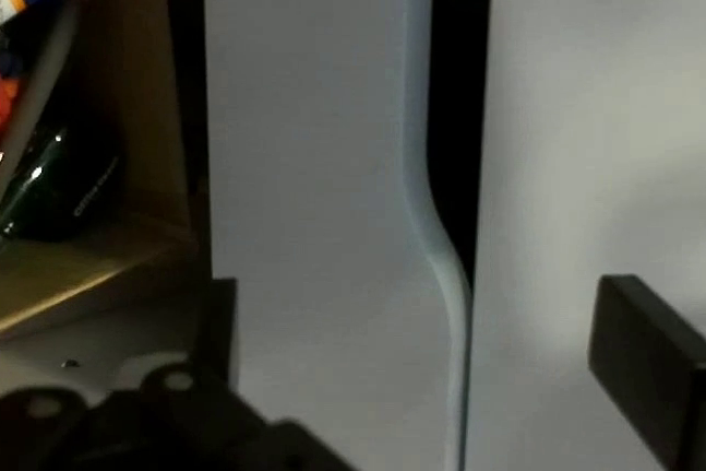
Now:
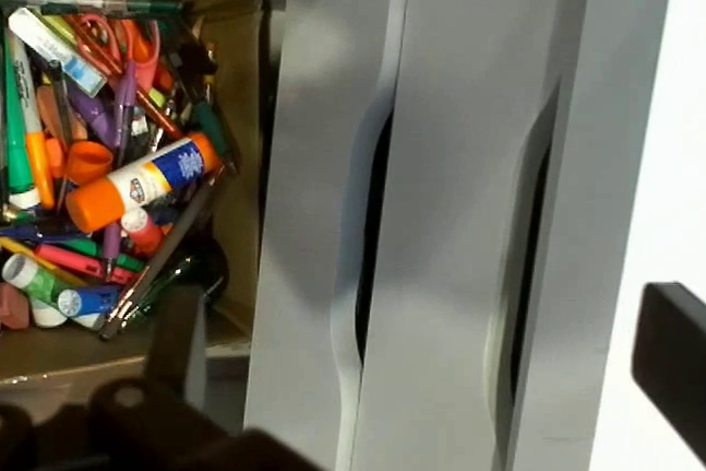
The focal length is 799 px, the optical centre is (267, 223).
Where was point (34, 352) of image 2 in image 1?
out of view
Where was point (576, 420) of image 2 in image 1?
out of view
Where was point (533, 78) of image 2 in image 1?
out of view
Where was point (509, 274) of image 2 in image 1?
out of view
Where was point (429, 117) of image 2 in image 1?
out of view
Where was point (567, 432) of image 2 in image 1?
out of view
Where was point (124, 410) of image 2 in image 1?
on the gripper
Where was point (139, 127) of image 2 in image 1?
out of view
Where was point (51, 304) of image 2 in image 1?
out of view
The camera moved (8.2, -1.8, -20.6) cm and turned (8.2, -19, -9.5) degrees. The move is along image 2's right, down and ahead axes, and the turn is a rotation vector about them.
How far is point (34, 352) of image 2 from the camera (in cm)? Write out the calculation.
In image 1: out of view, so can't triangulate
Depth ~ 49.4 cm
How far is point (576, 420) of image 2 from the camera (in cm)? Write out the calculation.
In image 1: out of view, so can't triangulate
Depth ~ 27.7 cm
